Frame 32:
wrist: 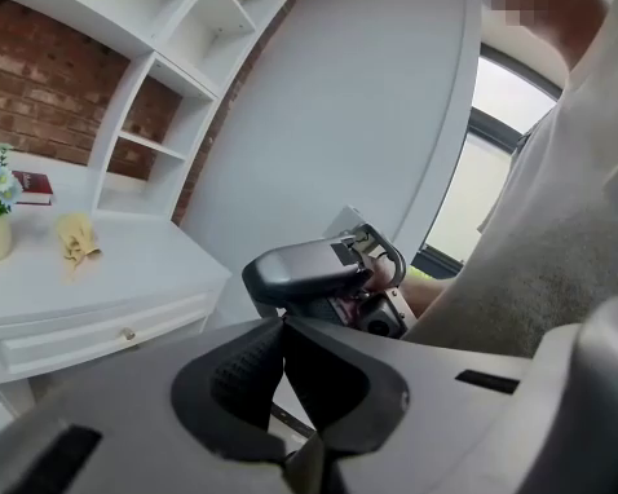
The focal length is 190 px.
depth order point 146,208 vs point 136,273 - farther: point 146,208
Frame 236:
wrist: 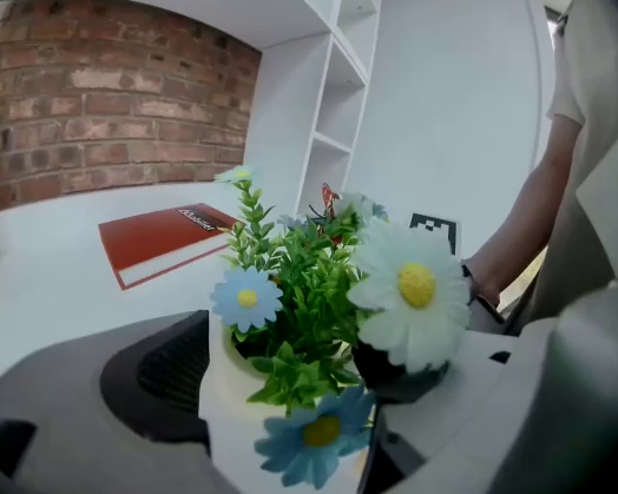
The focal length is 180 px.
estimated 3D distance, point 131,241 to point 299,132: 406mm
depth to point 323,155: 621mm
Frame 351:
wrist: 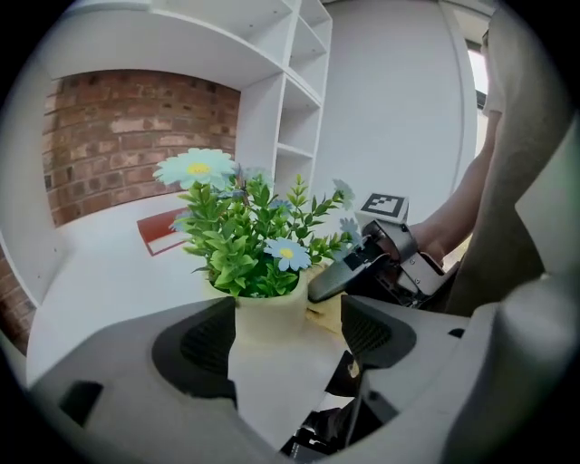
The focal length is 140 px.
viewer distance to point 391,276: 156mm
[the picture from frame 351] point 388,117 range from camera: 569mm
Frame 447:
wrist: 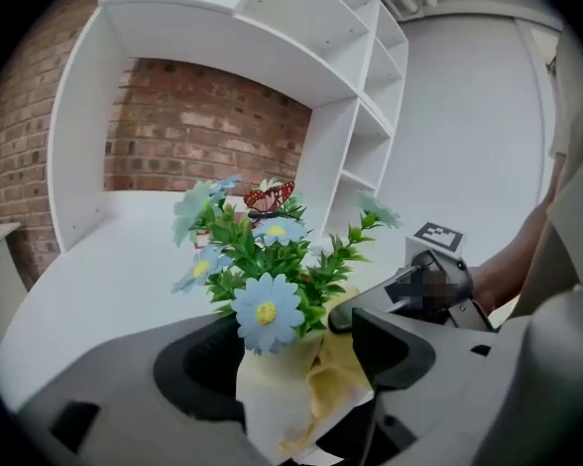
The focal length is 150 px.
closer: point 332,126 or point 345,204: point 332,126
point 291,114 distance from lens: 571mm
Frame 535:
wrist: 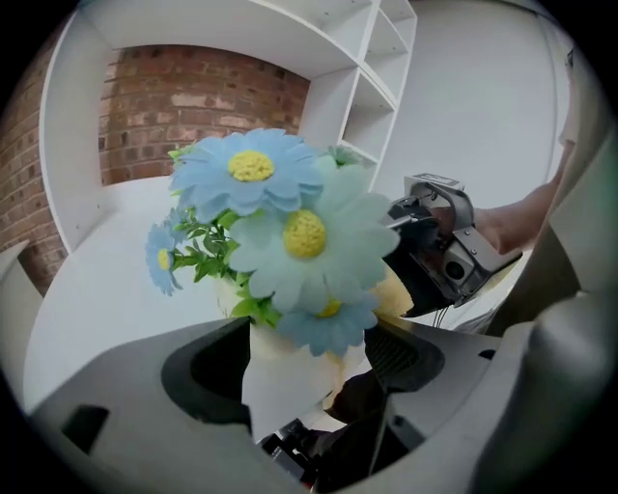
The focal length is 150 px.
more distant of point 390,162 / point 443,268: point 390,162
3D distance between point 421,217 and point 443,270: 57mm
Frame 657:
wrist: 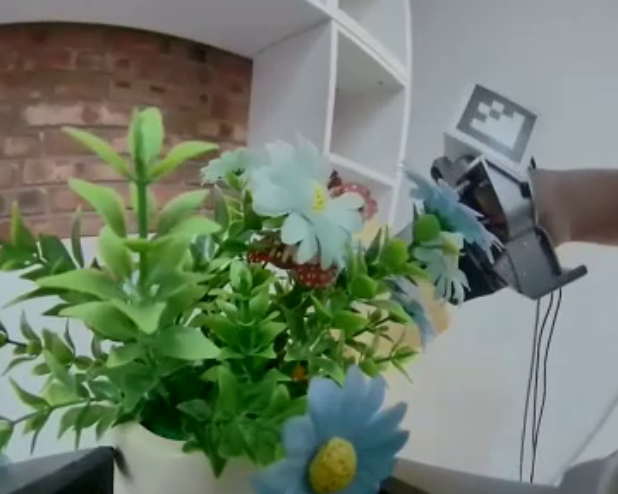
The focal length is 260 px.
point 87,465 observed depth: 38mm
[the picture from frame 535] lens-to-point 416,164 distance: 660mm
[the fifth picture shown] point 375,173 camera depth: 572mm
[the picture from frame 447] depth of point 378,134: 529mm
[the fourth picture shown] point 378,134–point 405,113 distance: 512mm
